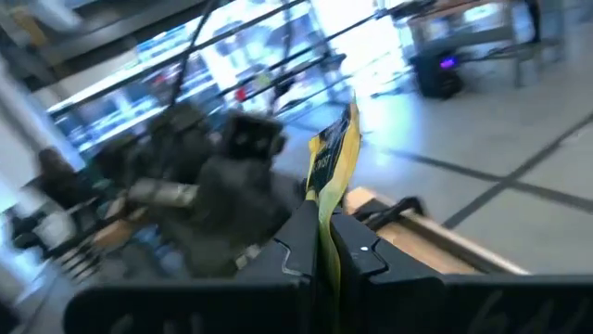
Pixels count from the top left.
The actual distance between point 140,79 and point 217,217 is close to 457.1 centimetres.
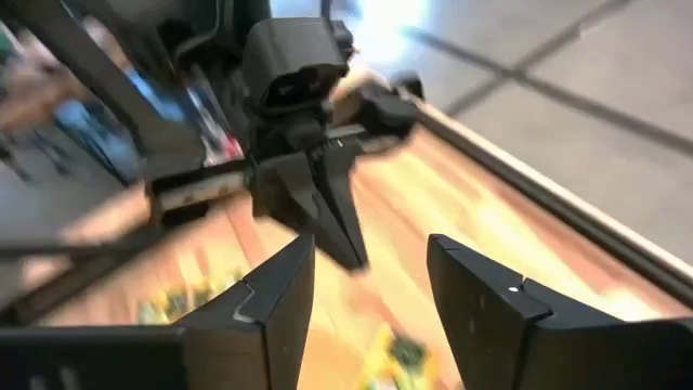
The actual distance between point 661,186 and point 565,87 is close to 67.0 centimetres.
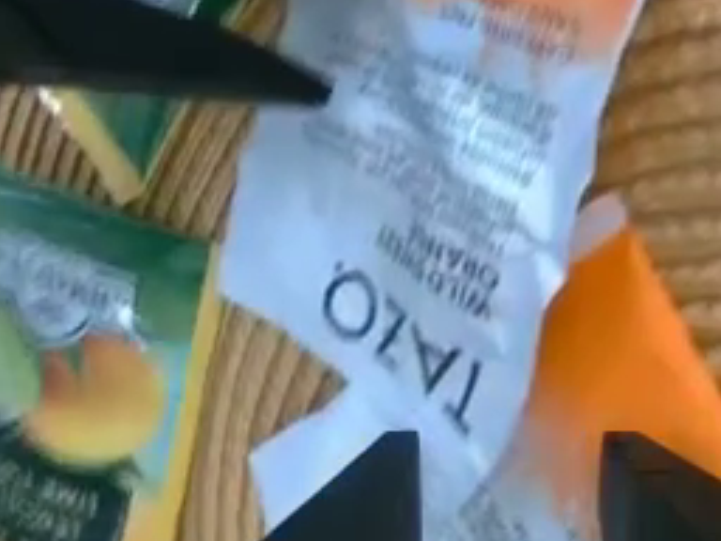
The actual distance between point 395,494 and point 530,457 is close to 3.9 centimetres.
